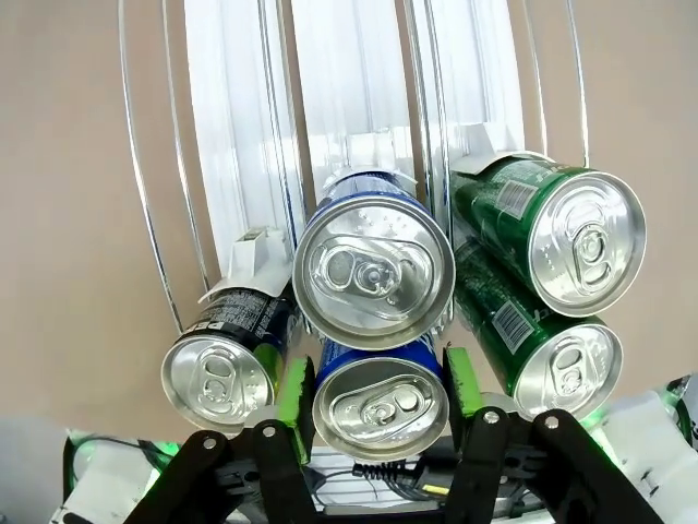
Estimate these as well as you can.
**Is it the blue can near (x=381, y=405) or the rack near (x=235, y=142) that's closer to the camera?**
blue can

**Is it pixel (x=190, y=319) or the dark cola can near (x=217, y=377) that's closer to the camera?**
dark cola can near (x=217, y=377)

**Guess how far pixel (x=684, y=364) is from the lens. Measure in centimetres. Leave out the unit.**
31.0

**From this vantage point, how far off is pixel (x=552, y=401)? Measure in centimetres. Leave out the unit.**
14.3

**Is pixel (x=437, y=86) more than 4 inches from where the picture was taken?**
Yes.

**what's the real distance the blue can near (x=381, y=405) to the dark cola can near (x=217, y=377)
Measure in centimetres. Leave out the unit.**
7.2

